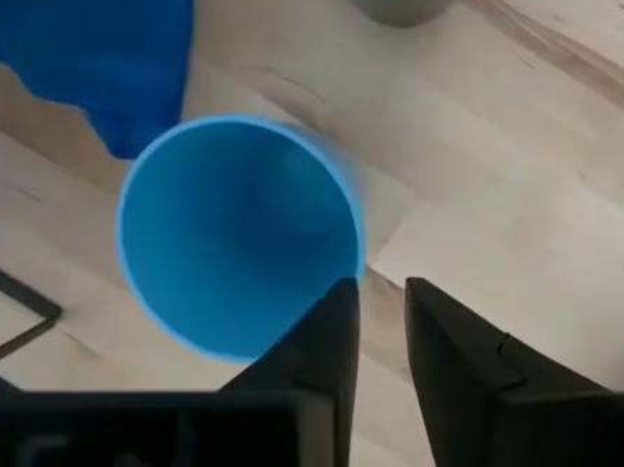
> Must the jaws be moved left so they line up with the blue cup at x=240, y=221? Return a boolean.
true
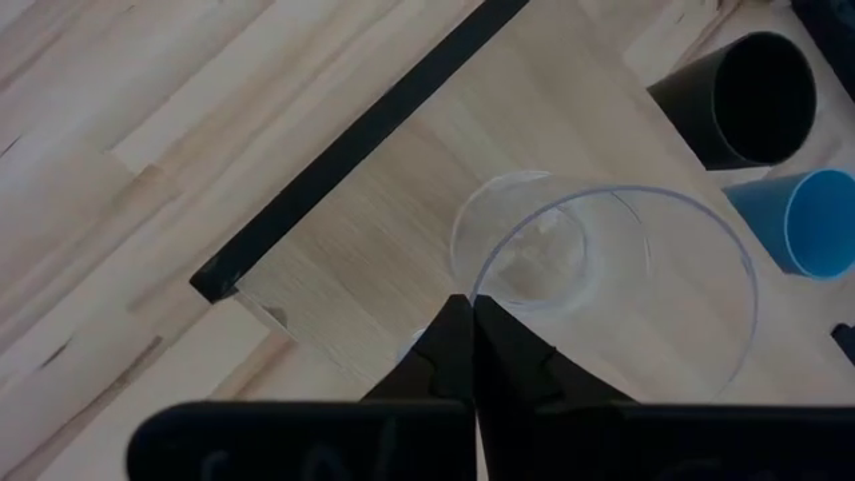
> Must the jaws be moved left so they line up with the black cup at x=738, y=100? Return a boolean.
false
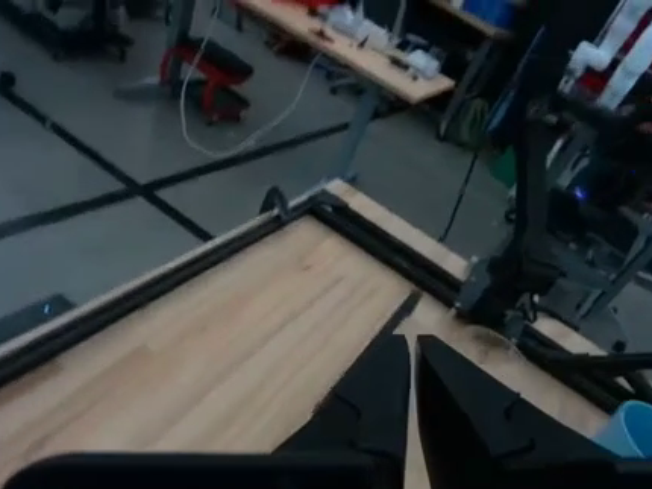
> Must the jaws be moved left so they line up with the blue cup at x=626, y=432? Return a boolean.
false
